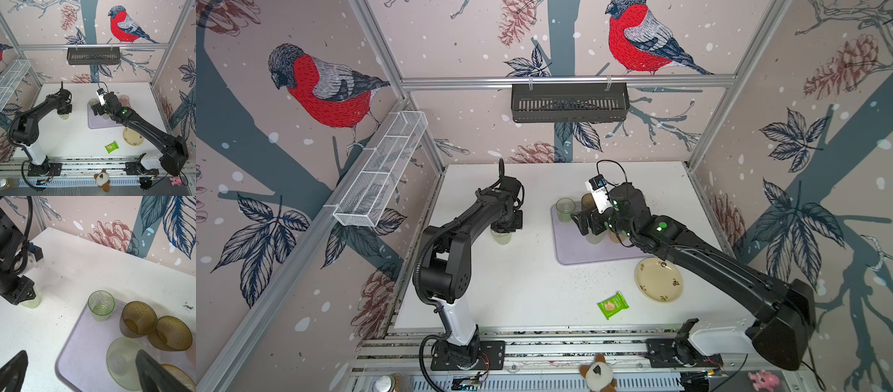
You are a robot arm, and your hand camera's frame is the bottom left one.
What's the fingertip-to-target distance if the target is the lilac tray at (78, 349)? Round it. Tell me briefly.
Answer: It measures 25 centimeters.
